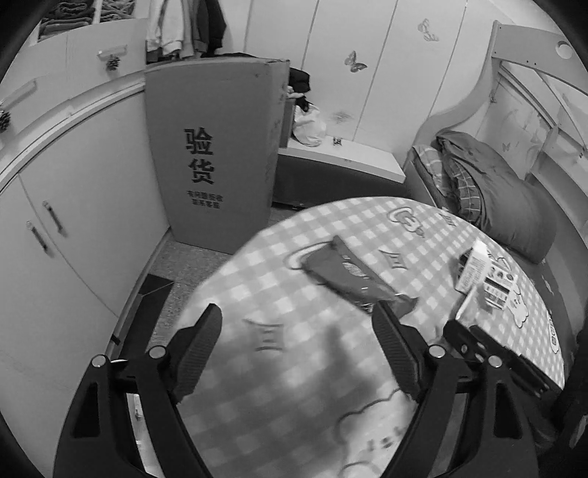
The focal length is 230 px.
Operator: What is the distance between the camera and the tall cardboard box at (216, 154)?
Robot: 0.668 meters
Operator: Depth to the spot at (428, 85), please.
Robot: 0.878 meters
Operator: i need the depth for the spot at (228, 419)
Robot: 0.102 meters
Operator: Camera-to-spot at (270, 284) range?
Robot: 0.171 meters
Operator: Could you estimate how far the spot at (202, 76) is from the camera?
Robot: 0.467 meters
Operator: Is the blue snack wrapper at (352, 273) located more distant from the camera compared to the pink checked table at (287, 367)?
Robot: yes
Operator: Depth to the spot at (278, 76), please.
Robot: 0.547 meters
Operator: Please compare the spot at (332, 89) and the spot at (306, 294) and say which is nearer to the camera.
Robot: the spot at (306, 294)
